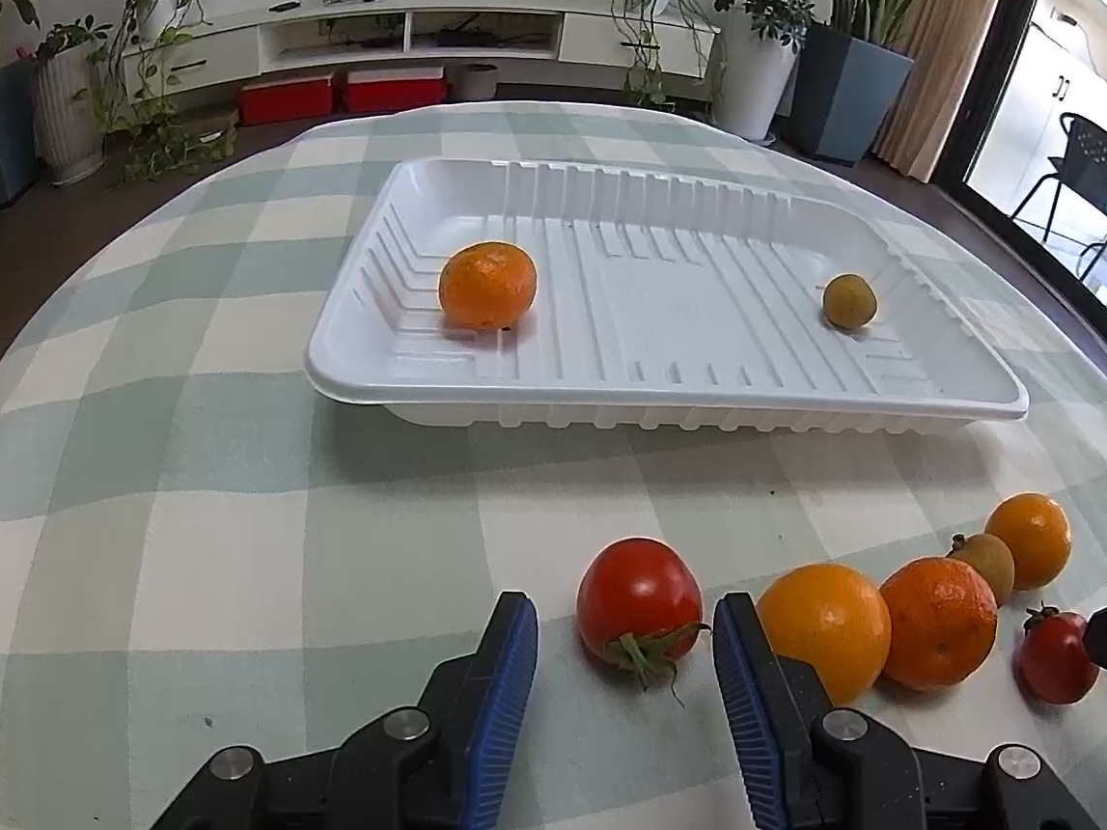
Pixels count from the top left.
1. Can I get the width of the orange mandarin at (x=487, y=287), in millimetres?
39 mm, roughly.
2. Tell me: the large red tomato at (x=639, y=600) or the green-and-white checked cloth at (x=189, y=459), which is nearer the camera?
The closer one is the large red tomato.
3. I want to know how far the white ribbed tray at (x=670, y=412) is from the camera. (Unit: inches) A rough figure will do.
8 in, roughly.
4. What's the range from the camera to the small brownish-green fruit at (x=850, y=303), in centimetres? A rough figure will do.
About 28 cm from the camera.
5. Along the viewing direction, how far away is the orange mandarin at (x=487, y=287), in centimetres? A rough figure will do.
The depth is 22 cm.
